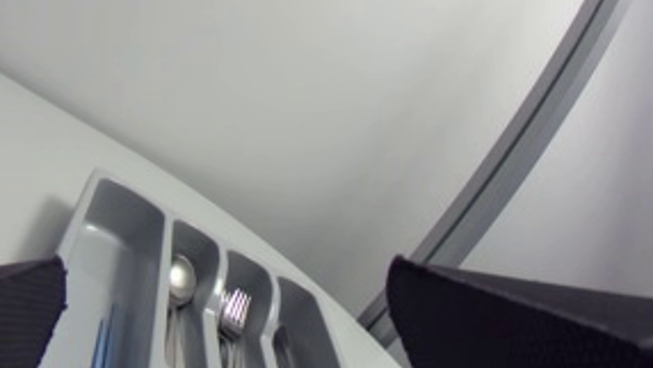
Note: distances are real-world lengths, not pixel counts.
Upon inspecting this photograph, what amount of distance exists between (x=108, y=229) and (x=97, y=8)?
0.376 meters

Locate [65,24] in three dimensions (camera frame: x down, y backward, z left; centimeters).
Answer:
(-23.5, -66.9, 38.1)

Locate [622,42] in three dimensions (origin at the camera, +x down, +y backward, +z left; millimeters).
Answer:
(-299, -1025, -693)

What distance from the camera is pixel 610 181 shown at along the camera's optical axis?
46.61 inches

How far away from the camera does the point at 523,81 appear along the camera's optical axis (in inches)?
39.04

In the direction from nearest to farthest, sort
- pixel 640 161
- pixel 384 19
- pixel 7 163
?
pixel 7 163 → pixel 384 19 → pixel 640 161

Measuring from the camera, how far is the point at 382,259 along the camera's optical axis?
1043 millimetres

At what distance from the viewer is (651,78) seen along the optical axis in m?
1.109

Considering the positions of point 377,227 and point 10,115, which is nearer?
point 10,115

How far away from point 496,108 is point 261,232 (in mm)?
517

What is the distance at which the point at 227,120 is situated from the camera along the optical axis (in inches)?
32.37

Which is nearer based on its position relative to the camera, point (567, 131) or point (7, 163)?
point (7, 163)

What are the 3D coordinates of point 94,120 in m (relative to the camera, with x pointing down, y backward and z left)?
(-0.097, -0.746, 0.358)

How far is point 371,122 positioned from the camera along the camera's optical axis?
0.910m

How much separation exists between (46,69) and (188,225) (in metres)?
0.390

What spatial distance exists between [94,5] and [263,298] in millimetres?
490

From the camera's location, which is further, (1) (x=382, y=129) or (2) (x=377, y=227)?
(2) (x=377, y=227)

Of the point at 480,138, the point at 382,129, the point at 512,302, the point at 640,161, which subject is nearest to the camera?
the point at 512,302

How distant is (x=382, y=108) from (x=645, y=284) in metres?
1.235

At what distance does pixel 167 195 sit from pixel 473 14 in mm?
622

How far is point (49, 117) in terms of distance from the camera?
0.639 meters

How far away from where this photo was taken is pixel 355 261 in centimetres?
102.2

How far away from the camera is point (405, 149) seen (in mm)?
956
